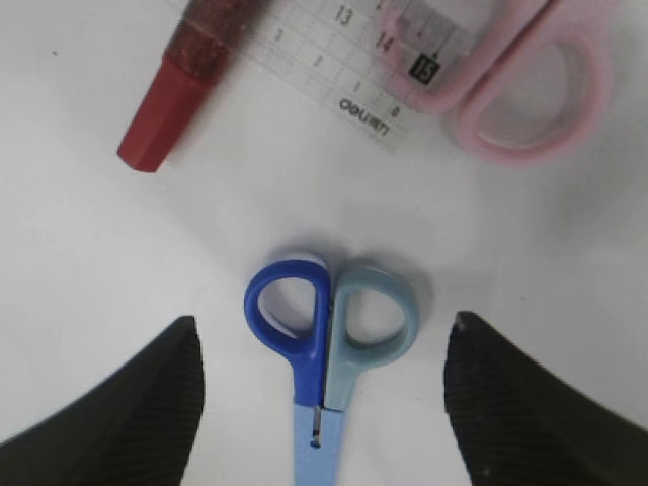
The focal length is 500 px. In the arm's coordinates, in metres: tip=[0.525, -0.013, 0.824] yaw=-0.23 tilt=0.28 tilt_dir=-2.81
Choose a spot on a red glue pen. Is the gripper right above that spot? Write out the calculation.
Red glue pen: pixel (213, 27)
Spot straight below the gripper: (343, 256)
Gap right in the image ≈ -0.029 m
Gap up in the image ≈ 0.064 m
Image right, in the arm's axes = (cos(yaw), sin(yaw)) = (cos(-0.23), sin(-0.23)) = (0.974, -0.228)
Image up, in the arm's axes = (-sin(yaw), cos(yaw)) = (0.228, 0.974)
Move = gap right * image right + gap up * image up = -0.029 * (0.974, -0.228) + 0.064 * (0.228, 0.974) = (-0.014, 0.069) m
Goal = tip + move = (0.525, -0.013) + (-0.014, 0.069) = (0.511, 0.056) m
Distance to move = sqrt((-0.014)^2 + 0.069^2) = 0.070 m
Lined up (within 0.02 m)? 0.070 >= 0.02, so no
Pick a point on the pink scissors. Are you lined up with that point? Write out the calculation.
Pink scissors: pixel (530, 25)
Spot straight below the gripper: (343, 256)
Gap right in the image ≈ 0.038 m
Gap up in the image ≈ 0.065 m
Image right, in the arm's axes = (cos(yaw), sin(yaw)) = (cos(-0.23), sin(-0.23)) = (0.974, -0.228)
Image up, in the arm's axes = (-sin(yaw), cos(yaw)) = (0.228, 0.974)
Move = gap right * image right + gap up * image up = 0.038 * (0.974, -0.228) + 0.065 * (0.228, 0.974) = (0.052, 0.055) m
Goal = tip + move = (0.525, -0.013) + (0.052, 0.055) = (0.577, 0.042) m
Distance to move = sqrt(0.052^2 + 0.055^2) = 0.076 m
Lined up (within 0.02 m)? 0.076 >= 0.02, so no
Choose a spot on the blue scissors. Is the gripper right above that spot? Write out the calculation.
Blue scissors: pixel (327, 359)
Spot straight below the gripper: (343, 256)
Gap right in the image ≈ -0.002 m
Gap up in the image ≈ -0.035 m
Image right, in the arm's axes = (cos(yaw), sin(yaw)) = (cos(-0.23), sin(-0.23)) = (0.974, -0.228)
Image up, in the arm's axes = (-sin(yaw), cos(yaw)) = (0.228, 0.974)
Move = gap right * image right + gap up * image up = -0.002 * (0.974, -0.228) + (-0.035) * (0.228, 0.974) = (-0.010, -0.034) m
Goal = tip + move = (0.525, -0.013) + (-0.010, -0.034) = (0.515, -0.047) m
Distance to move = sqrt((-0.010)^2 + (-0.034)^2) = 0.035 m
Lined up (within 0.02 m)? 0.035 >= 0.02, so no
